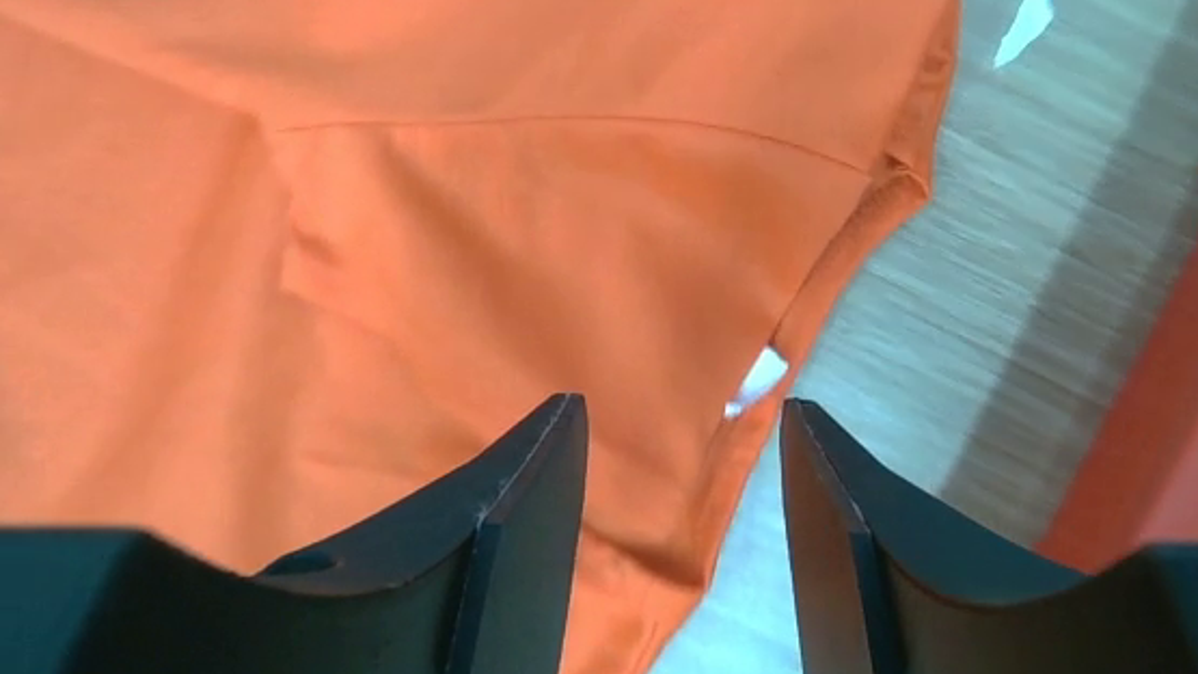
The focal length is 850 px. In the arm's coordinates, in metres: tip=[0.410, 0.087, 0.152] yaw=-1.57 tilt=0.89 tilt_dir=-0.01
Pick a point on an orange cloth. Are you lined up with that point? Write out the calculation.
Orange cloth: pixel (411, 132)
Where the gripper would land if lowered straight down: (680, 382)
Error right in the image ≈ -0.085 m
Error up in the image ≈ 0.077 m
Image right, in the arm's axes = (cos(yaw), sin(yaw)) = (cos(-1.57), sin(-1.57)) = (0.001, -1.000)
Image up, in the arm's axes = (-sin(yaw), cos(yaw)) = (1.000, 0.001)
Move = error right * image right + error up * image up = -0.085 * (0.001, -1.000) + 0.077 * (1.000, 0.001) = (0.077, 0.085) m
Target = tip + move = (0.410, 0.087) + (0.077, 0.085) = (0.487, 0.172) m
Length of the move = sqrt(0.077^2 + 0.085^2) = 0.115 m
Lined up (within 0.02 m)? 0.115 >= 0.02, so no
